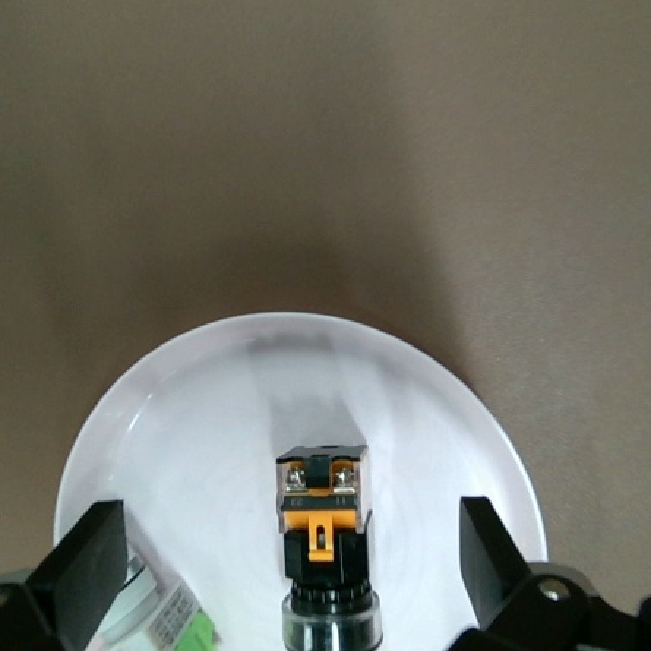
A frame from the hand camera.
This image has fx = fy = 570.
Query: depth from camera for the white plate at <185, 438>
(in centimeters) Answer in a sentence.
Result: The camera's distance to the white plate at <185, 438> comes out to 23 centimetres.
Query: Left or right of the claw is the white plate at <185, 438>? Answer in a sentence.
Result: With respect to the fingers, the white plate at <185, 438> is located on the left.
